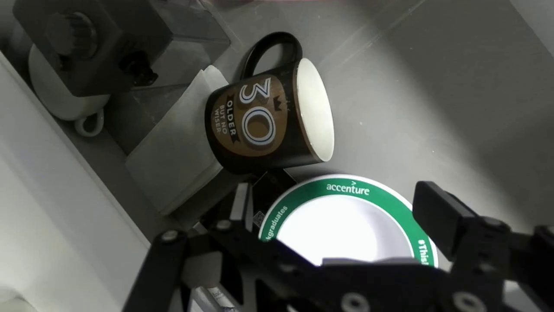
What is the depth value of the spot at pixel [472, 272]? It's about 0.081 m away.
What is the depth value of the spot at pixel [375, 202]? Around 0.268 m.
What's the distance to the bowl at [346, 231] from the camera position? About 0.305 m.
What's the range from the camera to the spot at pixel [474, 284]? Roughly 0.074 m from the viewpoint.
